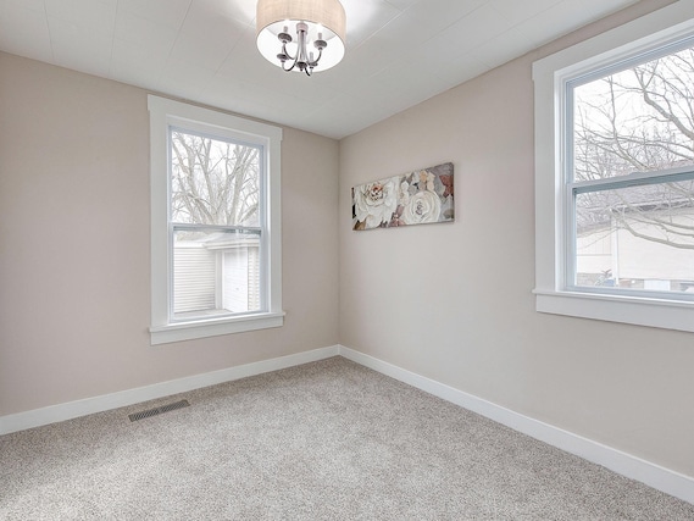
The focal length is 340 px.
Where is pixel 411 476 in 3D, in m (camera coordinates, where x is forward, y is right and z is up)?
(1.88, 0.35, -1.18)

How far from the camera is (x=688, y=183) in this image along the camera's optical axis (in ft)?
5.87

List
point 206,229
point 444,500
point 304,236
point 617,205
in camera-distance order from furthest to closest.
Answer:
1. point 304,236
2. point 206,229
3. point 617,205
4. point 444,500

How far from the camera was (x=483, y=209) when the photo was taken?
8.49 feet

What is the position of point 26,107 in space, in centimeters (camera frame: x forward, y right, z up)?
(232, -221, 105)

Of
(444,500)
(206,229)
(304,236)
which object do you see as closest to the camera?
(444,500)

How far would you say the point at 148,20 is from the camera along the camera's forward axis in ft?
6.42

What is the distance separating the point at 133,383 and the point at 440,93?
11.3 ft

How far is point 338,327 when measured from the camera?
4.04 m

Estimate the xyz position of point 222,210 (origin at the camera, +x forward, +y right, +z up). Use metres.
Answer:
(3.25, -1.19, 0.48)

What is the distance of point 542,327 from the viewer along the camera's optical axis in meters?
2.27

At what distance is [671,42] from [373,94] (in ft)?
6.00

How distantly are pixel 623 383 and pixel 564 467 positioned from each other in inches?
22.9

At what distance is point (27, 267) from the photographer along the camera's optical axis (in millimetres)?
2320

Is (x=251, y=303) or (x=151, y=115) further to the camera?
(x=251, y=303)

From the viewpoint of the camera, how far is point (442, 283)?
2887 mm

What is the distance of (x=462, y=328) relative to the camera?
2.74 meters

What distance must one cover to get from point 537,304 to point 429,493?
52.6 inches

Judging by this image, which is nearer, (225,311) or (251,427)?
(251,427)

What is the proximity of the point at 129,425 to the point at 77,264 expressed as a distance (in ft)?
4.04

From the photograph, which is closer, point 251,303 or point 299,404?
point 299,404

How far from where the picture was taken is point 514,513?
162 centimetres

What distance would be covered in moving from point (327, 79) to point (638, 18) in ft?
6.15
